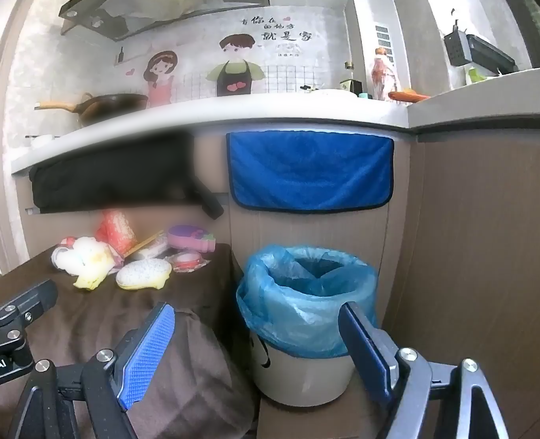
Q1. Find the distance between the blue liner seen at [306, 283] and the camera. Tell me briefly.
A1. I'd say 46.5 centimetres.

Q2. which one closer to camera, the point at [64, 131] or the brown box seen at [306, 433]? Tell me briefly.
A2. The brown box seen at [306, 433] is the nearer one.

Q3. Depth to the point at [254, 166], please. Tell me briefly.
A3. Maybe 49.4 centimetres.

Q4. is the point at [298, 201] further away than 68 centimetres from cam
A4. No

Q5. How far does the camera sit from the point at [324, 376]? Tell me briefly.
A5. Its depth is about 35.2 centimetres.

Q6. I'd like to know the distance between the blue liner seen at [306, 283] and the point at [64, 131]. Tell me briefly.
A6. Around 127.3 centimetres, point to point.

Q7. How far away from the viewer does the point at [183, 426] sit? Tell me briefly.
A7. Maybe 16.5 centimetres.

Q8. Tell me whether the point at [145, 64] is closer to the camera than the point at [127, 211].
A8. No

